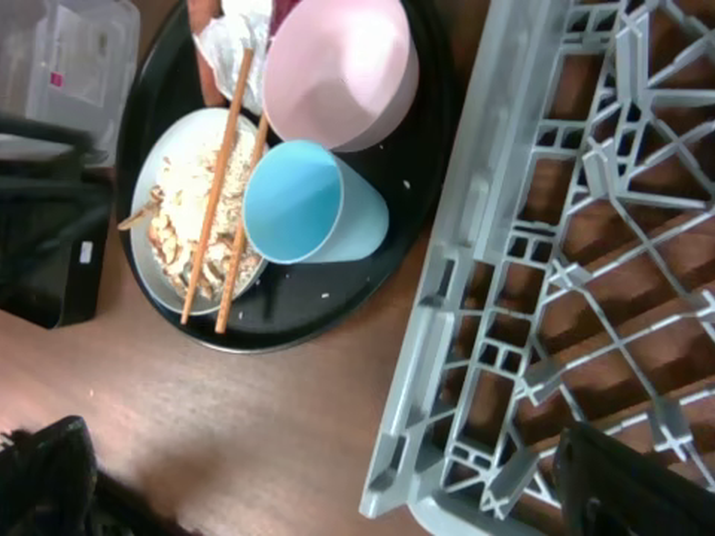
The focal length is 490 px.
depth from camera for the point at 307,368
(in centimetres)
Around 38.3 centimetres.

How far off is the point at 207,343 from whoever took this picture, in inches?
Around 16.2 inches.

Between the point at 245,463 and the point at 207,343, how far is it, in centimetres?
Around 10.7 centimetres.

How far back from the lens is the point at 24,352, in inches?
That's 23.4 inches.

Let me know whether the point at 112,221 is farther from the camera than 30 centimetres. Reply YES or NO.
YES

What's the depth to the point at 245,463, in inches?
16.0 inches.

